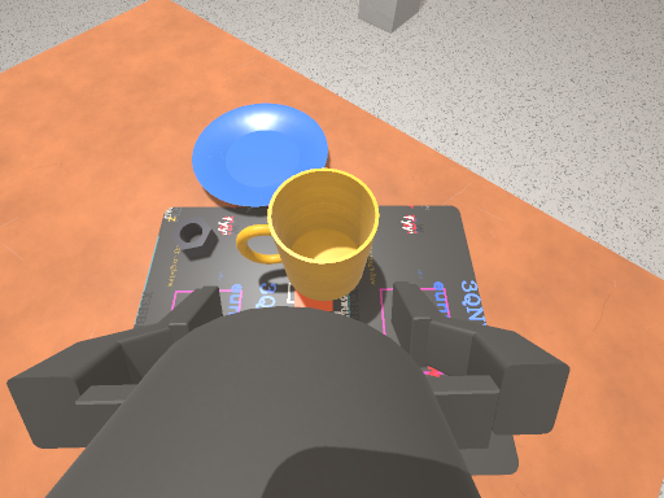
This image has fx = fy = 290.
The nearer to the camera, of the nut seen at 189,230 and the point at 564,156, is the nut seen at 189,230.
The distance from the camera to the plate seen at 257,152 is three hundred ninety-two millimetres.
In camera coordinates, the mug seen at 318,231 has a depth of three hundred forty-two millimetres.
